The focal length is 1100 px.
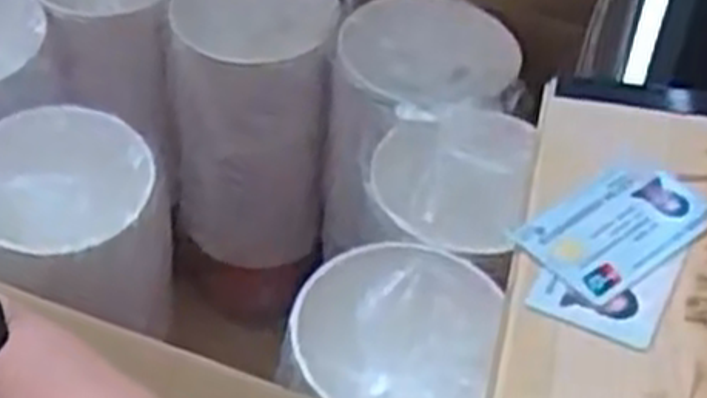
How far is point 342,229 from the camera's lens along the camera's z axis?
1171 mm

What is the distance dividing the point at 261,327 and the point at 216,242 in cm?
12.1

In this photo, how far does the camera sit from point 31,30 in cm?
106.1

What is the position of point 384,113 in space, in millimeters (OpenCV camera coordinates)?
(28, -80, 1031)

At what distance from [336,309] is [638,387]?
41.9 centimetres

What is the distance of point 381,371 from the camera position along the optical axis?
0.844 meters

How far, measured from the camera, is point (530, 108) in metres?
0.993

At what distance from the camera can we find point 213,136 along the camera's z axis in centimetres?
116.3

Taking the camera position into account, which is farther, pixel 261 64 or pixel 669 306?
pixel 261 64

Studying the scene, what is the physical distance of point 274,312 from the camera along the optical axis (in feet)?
4.299

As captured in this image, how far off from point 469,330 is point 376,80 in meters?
0.277

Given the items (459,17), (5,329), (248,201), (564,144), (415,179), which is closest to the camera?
(5,329)

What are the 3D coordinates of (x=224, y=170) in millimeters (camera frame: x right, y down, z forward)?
(-141, -31, 1193)

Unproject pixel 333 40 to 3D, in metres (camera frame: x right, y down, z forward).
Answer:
(-0.020, -0.154, 1.072)

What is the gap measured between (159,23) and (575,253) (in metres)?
0.692

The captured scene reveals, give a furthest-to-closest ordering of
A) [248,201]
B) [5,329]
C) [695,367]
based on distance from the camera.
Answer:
[248,201] > [695,367] > [5,329]

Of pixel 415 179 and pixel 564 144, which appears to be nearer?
pixel 564 144

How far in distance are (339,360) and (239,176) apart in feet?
1.263

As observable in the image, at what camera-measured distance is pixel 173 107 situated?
115.8cm

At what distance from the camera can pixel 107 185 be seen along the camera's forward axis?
942mm

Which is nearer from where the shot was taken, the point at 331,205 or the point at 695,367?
the point at 695,367

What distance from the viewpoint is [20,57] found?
3.314 feet

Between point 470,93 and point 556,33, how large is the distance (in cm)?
15.9
